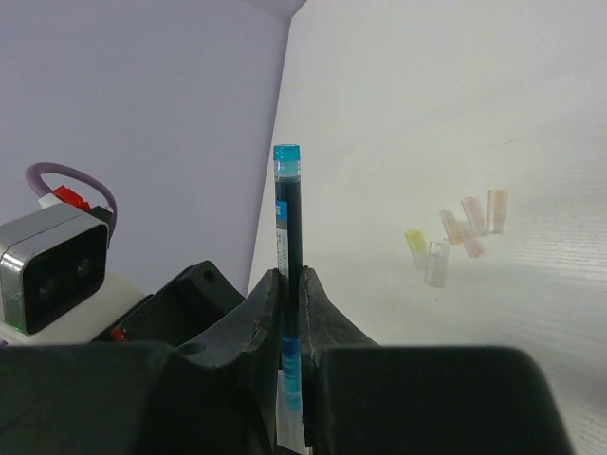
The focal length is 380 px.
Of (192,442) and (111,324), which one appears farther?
(111,324)

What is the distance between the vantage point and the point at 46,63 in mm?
632

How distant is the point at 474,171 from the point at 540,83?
7.7 centimetres

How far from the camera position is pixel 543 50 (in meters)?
0.273

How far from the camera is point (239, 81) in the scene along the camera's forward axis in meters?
0.781

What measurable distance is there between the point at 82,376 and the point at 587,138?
294 millimetres

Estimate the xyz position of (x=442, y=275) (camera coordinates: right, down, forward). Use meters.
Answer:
(0.120, 0.039, 0.325)

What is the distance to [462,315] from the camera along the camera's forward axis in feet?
0.983

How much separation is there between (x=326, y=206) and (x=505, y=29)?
0.297 metres

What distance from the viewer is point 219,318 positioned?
0.197 m

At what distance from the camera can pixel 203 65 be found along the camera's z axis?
748 mm

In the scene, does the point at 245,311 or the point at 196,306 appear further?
the point at 196,306

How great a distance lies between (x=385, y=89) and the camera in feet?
1.476

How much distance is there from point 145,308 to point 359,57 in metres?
0.461

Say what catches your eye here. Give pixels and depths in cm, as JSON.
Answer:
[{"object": "blue pen", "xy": [287, 213], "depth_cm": 13.1}]

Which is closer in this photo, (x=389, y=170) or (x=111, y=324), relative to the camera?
(x=111, y=324)

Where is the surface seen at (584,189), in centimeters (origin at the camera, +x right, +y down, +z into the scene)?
(17.6, -2.6, 23.3)

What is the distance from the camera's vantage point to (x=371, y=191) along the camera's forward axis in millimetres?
444
